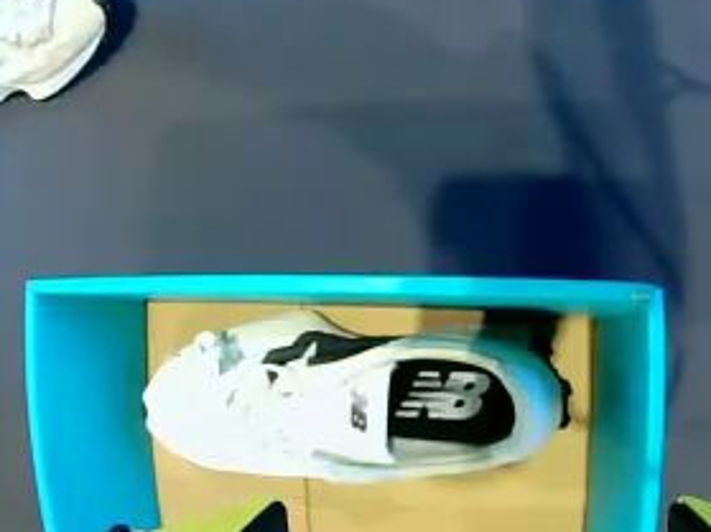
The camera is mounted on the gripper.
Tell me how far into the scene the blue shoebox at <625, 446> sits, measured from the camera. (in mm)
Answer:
251
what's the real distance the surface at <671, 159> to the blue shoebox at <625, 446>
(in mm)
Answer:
224
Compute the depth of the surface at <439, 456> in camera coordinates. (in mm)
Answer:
289
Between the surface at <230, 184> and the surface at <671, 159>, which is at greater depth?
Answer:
surface at <230, 184>
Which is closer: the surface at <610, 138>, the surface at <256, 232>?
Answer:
surface at <610, 138>
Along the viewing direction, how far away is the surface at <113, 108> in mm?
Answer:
479
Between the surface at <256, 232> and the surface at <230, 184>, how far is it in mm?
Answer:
48
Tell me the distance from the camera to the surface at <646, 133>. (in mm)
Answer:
353
